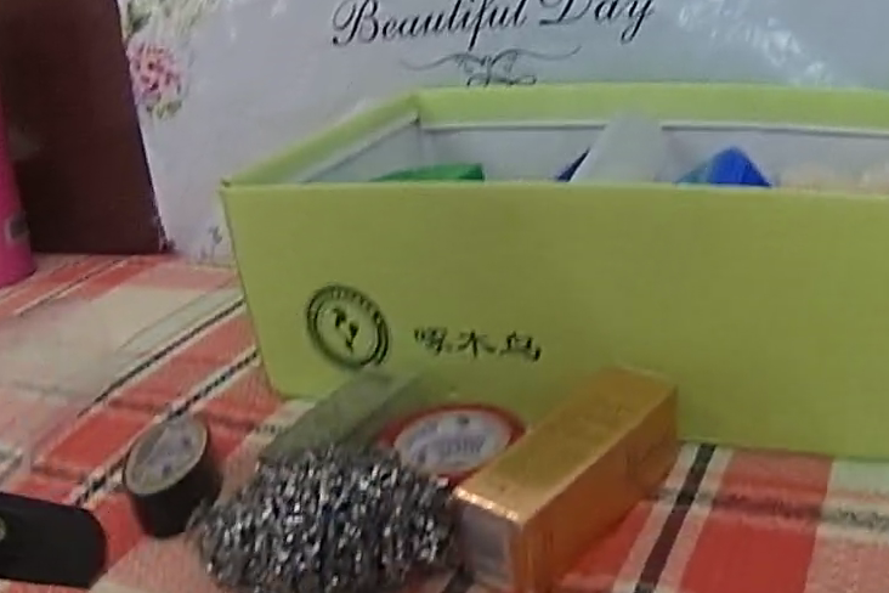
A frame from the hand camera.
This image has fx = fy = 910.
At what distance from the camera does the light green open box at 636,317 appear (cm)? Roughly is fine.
28 centimetres

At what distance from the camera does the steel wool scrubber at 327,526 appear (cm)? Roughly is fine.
22 centimetres

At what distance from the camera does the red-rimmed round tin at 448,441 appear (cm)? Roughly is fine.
28 centimetres

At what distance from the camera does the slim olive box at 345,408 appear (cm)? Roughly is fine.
29 centimetres

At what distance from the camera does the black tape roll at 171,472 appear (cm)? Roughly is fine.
27 centimetres

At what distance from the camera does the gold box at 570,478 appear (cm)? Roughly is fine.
24 centimetres

